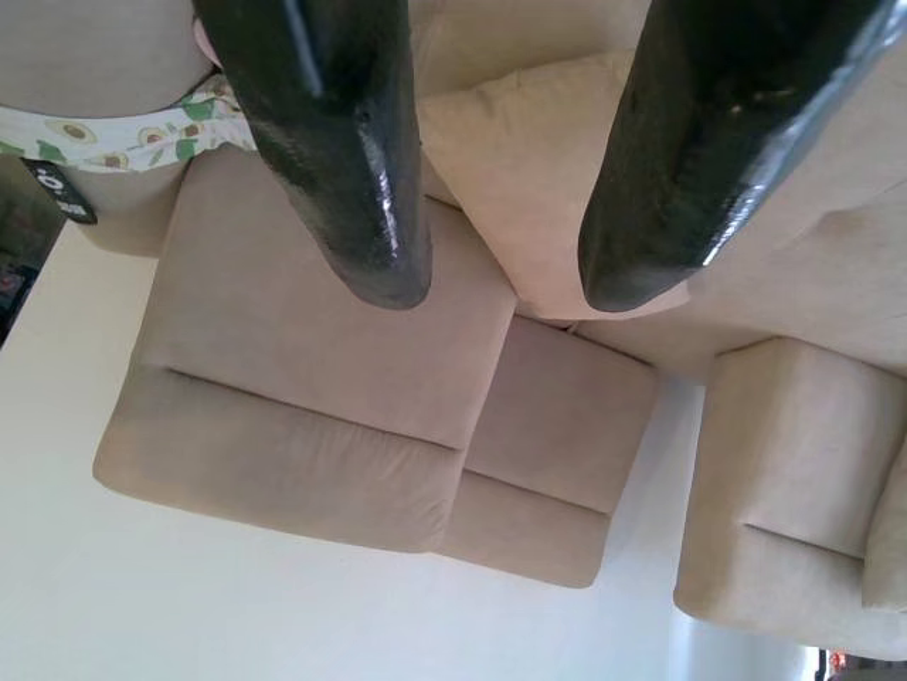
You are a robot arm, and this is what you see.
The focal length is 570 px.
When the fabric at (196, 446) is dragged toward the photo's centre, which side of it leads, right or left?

Right.

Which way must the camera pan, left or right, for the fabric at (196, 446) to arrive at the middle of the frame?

Left.

